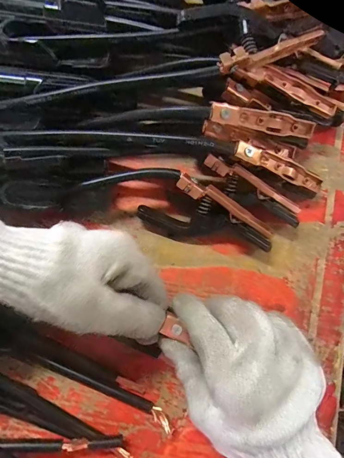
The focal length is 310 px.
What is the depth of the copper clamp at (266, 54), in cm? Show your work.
Opposite edges: (219, 60), (322, 37)
True size ≈ 8.6 cm
Size in the image = √((322 - 219)² + (60 - 37)²) = 106 px
Distance from the camera = focal length · true size / size in the image = 310 · 8.6 / 106 = 25.2 cm
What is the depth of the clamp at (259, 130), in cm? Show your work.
Opposite edges: (209, 112), (310, 139)
True size ≈ 8.8 cm
Size in the image = √((310 - 209)² + (139 - 112)²) = 105 px
Distance from the camera = focal length · true size / size in the image = 310 · 8.8 / 105 = 26.0 cm
